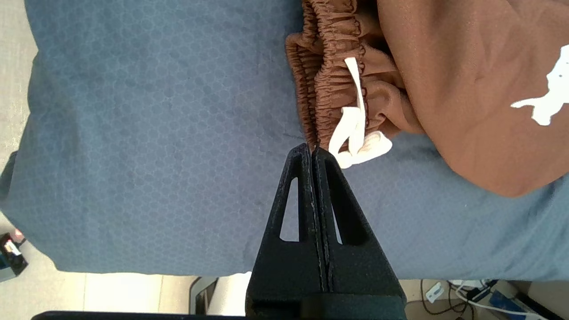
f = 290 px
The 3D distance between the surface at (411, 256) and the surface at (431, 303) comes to 109cm.
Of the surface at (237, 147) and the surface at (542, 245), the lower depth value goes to the surface at (237, 147).
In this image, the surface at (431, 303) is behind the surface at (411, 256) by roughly 86cm.
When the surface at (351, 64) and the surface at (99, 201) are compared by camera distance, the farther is the surface at (99, 201).
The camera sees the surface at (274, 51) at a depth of 23cm.
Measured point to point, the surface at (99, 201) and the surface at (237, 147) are 11cm apart.
